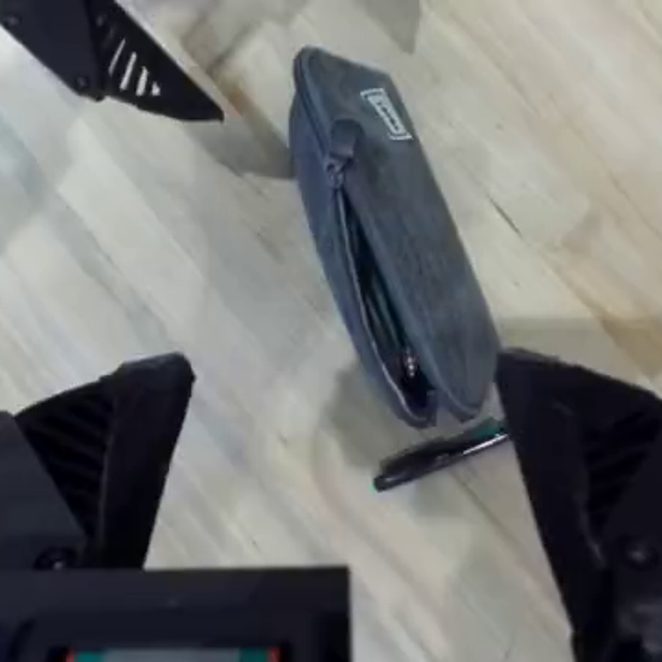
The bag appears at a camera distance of 36.5 centimeters.
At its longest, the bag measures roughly 22.7 centimeters.
